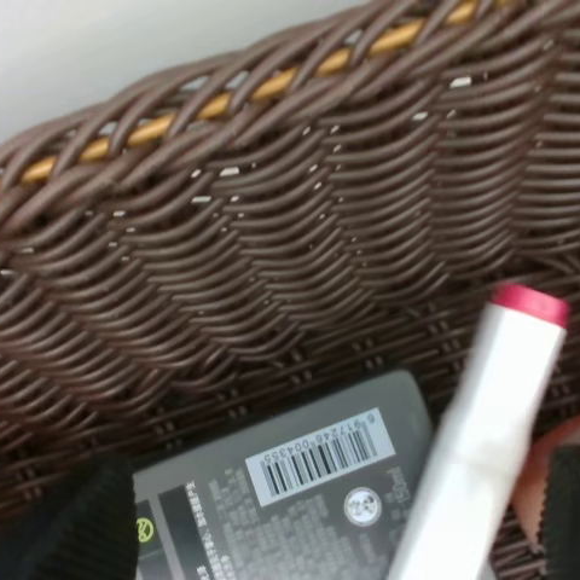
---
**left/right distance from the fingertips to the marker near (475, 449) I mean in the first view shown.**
right: 2.9 centimetres

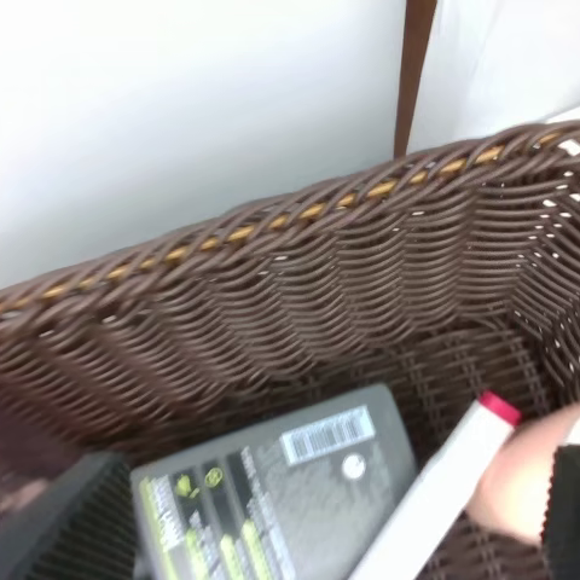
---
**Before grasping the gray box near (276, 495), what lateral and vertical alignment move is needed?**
left: 1.7 centimetres, down: 8.8 centimetres

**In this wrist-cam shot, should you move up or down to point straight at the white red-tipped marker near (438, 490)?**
down

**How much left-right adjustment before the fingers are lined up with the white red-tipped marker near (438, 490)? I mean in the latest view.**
right: 3.6 centimetres

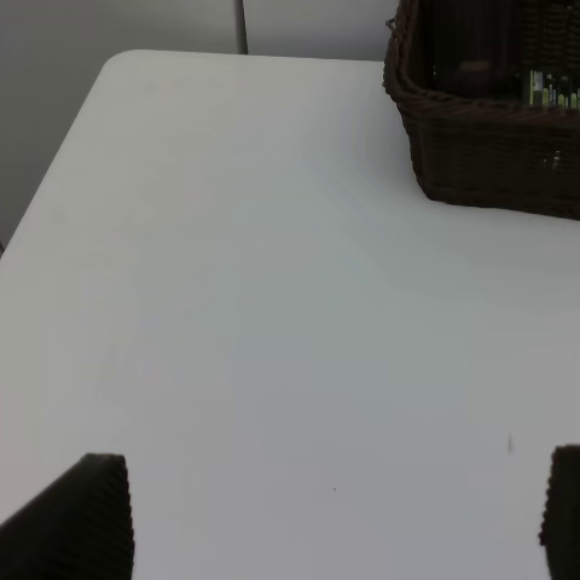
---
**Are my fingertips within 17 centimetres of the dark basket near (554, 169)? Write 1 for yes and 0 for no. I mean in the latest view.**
0

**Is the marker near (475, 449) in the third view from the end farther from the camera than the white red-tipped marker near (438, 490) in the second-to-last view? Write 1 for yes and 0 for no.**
0

